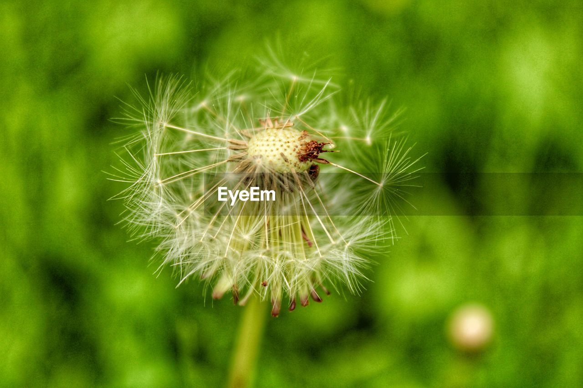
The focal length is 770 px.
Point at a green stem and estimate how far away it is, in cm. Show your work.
Pixel: (247, 344)
Edges: (237, 387), (258, 298)
Size in the image = sqrt((258 - 237)^2 + (387 - 298)^2) = 91 px
True size: about 1.4 cm
Depth = focal length * true size / size in the image = 770 * 1.4 / 91 = 11.8 cm
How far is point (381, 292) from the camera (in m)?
0.147
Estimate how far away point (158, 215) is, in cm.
11.2
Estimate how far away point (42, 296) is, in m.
0.142
